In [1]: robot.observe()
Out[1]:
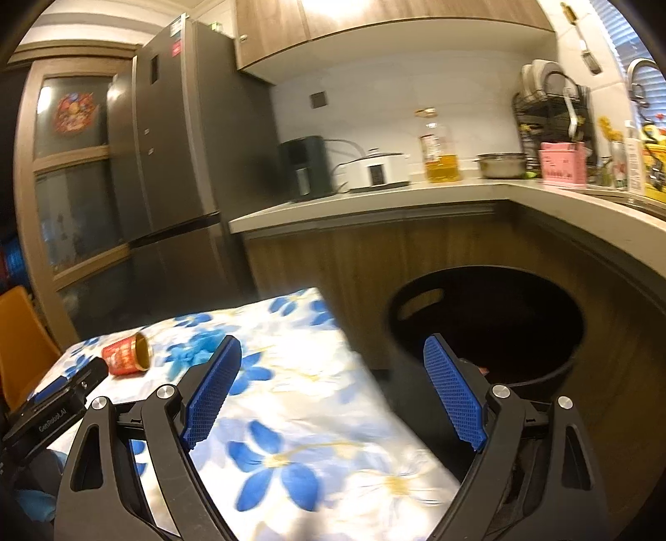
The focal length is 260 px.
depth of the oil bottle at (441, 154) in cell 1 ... 914 mm
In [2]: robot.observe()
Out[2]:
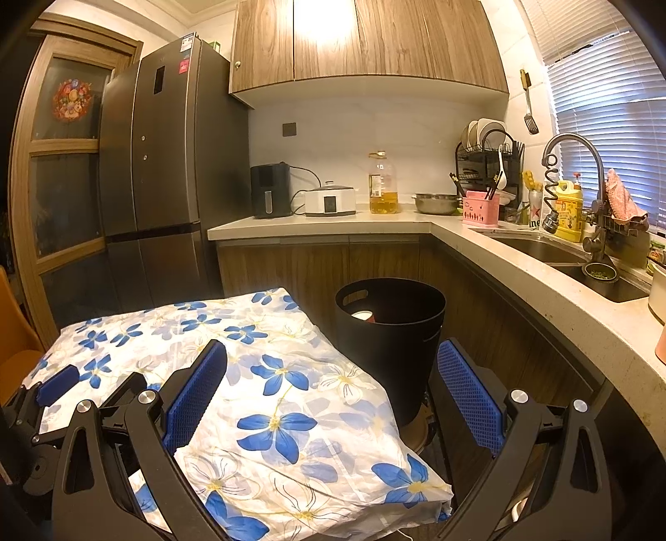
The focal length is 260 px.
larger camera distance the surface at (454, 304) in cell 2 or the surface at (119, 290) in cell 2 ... the surface at (119, 290) in cell 2
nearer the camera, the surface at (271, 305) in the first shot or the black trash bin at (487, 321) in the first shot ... the black trash bin at (487, 321) in the first shot
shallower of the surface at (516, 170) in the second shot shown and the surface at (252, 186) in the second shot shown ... the surface at (516, 170) in the second shot shown
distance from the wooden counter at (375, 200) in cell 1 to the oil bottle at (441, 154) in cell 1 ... 456 mm
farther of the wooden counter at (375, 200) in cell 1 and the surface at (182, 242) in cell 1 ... the surface at (182, 242) in cell 1
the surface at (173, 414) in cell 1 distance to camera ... 61 mm
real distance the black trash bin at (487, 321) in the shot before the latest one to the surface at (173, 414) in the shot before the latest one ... 371 mm
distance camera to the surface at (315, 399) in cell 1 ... 251 mm
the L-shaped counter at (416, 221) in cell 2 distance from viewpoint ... 987 mm
